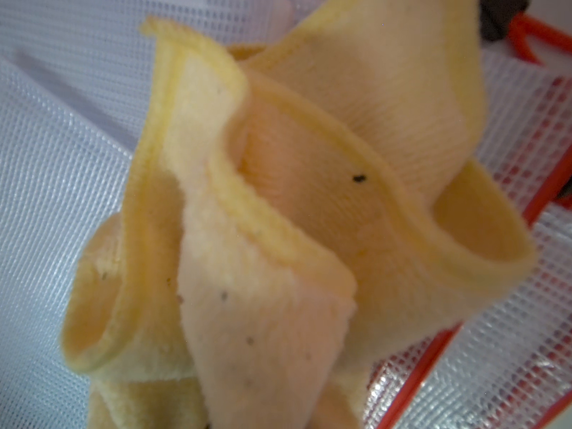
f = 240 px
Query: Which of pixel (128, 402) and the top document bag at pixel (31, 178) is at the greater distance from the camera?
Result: the top document bag at pixel (31, 178)
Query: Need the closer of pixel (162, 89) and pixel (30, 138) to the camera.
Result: pixel (162, 89)
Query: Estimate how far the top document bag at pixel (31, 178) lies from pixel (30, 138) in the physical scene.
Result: about 18 millimetres
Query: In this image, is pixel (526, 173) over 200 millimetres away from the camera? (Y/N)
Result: N
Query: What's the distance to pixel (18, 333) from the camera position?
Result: about 122 millimetres
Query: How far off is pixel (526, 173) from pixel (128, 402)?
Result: about 148 millimetres
